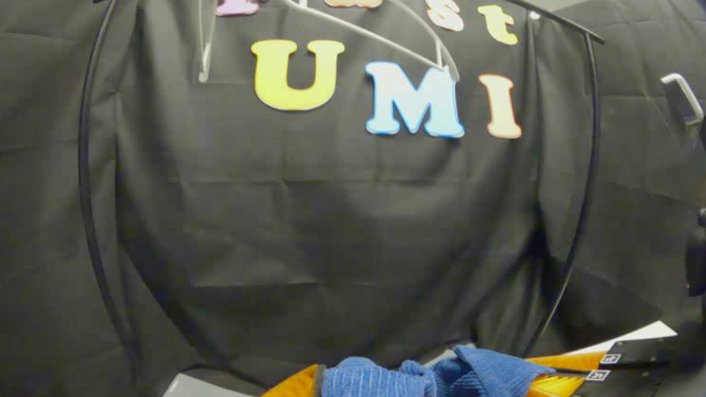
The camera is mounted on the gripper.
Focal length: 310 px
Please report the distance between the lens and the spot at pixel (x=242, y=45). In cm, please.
That's 88.6 centimeters.

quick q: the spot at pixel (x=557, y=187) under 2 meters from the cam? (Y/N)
Y

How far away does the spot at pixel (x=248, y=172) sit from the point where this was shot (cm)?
Maybe 89.7 centimeters.

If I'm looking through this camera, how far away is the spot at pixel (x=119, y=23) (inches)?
It's 26.7 inches away.

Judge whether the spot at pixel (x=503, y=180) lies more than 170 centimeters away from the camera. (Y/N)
N

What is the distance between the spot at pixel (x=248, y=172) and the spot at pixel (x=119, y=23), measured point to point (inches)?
I'd say 35.1 inches.

